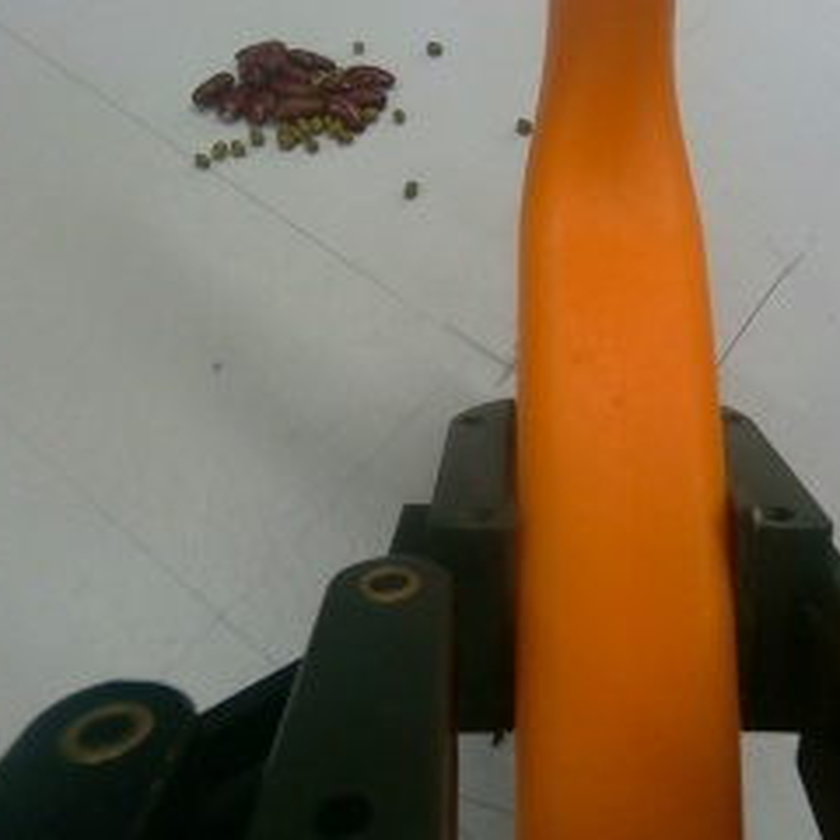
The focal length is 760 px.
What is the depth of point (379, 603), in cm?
6.9
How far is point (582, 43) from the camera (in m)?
0.110
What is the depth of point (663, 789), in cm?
7.2
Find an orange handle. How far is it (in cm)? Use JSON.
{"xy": [628, 691], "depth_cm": 7.5}
